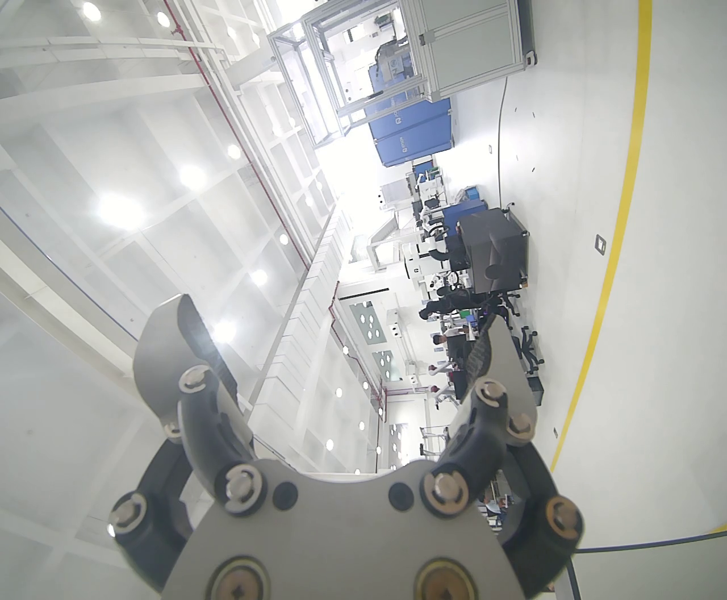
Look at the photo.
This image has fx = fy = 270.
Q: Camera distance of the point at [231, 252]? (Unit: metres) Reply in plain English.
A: The camera is separated from the point at [231, 252] by 5.00 metres.
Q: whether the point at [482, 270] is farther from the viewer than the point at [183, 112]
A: nope
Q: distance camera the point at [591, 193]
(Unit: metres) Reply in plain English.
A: The distance from the camera to the point at [591, 193] is 1.51 metres.
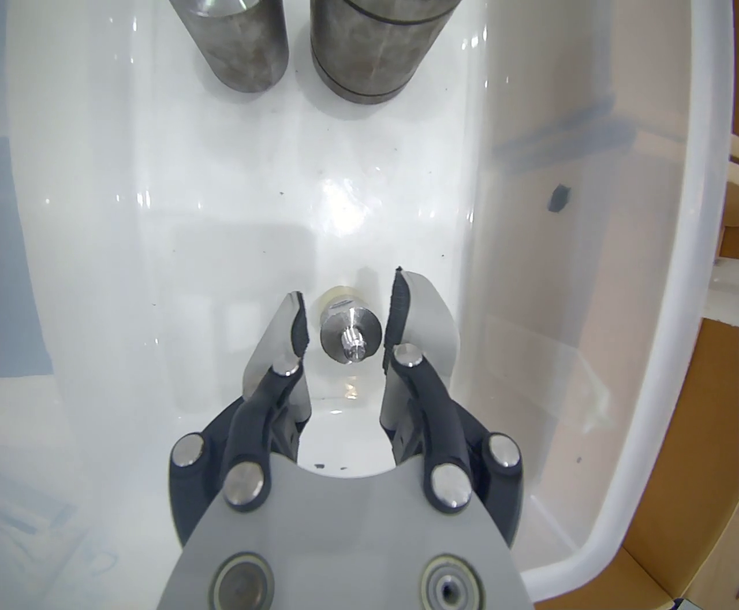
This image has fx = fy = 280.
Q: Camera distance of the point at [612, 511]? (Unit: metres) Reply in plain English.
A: The camera is separated from the point at [612, 511] by 0.08 metres.
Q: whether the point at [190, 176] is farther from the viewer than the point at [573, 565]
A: yep
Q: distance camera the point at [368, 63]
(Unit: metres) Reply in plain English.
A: The distance from the camera to the point at [368, 63] is 0.10 metres.
